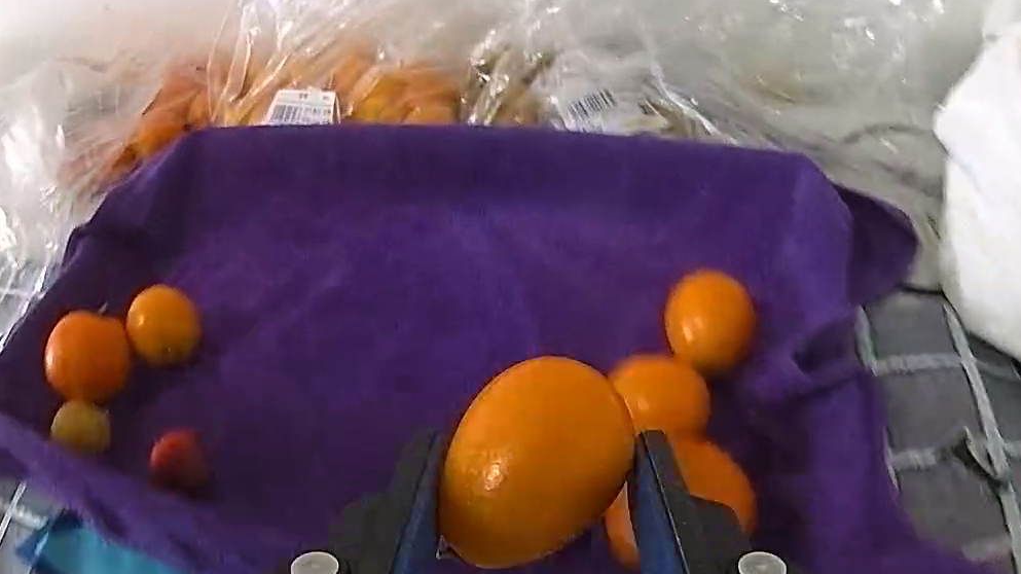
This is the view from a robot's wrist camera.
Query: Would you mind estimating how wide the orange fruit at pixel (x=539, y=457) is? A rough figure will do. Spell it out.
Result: thirty millimetres
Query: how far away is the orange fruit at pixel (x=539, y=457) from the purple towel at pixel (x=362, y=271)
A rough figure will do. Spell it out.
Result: one hundred ninety-one millimetres
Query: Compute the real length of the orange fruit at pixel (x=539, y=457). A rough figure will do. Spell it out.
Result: forty-two millimetres
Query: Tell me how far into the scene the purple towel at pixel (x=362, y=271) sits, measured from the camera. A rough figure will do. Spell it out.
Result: two hundred seventy-two millimetres
